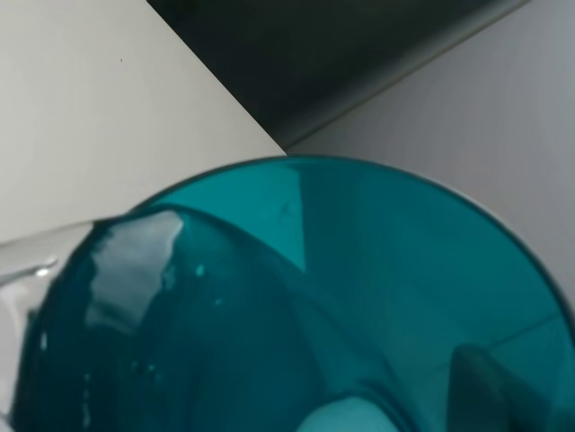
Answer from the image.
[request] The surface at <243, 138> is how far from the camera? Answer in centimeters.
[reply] about 52.6 cm
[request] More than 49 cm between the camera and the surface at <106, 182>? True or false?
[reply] false
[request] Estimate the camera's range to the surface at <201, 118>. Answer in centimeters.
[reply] about 47.8 cm
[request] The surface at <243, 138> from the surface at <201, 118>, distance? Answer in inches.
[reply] about 2.3 in
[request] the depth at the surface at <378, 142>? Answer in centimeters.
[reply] about 62.3 cm
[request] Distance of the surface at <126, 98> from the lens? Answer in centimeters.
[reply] about 40.2 cm
